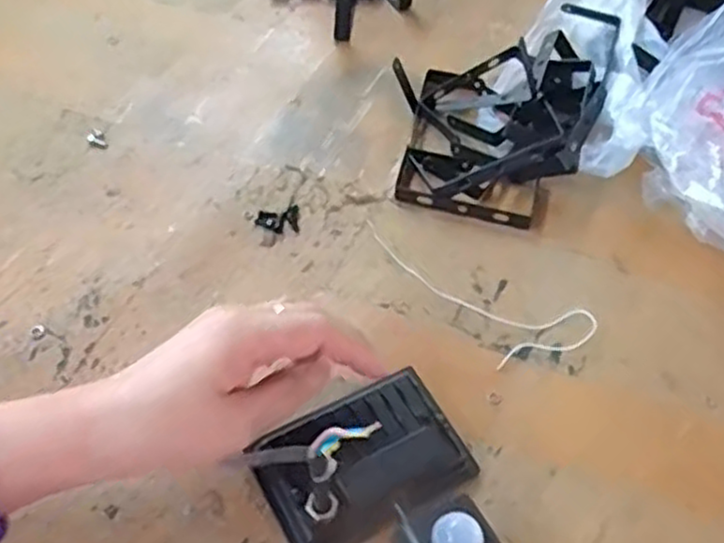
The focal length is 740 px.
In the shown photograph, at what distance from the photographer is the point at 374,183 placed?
55.0cm

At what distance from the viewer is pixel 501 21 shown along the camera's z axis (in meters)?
0.690

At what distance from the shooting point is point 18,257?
49.7cm

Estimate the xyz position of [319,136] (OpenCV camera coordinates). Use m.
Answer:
(-0.032, -0.106, 0.578)

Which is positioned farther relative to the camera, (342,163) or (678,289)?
(342,163)

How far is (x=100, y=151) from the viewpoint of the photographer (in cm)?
56.0

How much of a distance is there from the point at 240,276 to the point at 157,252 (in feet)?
0.191

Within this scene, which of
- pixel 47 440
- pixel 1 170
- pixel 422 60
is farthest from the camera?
pixel 422 60

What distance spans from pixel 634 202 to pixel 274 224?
26.7cm

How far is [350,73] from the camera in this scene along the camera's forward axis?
0.632 m

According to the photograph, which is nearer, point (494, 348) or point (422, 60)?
point (494, 348)

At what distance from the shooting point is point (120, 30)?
0.660 m

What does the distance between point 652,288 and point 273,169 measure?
0.284 meters

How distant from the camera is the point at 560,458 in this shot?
42.1cm

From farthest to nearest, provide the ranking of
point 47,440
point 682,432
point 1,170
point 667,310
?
1. point 1,170
2. point 667,310
3. point 682,432
4. point 47,440

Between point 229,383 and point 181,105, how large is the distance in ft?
1.083

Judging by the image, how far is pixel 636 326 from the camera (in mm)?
477

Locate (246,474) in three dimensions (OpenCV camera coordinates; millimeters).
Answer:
(-62, 110, 408)

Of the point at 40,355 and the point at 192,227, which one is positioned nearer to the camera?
the point at 40,355

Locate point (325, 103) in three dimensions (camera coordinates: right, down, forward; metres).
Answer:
(-0.029, -0.137, 0.603)

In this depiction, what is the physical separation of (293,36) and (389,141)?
162mm

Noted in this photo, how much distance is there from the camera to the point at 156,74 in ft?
2.020

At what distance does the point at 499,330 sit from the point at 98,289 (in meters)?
0.256
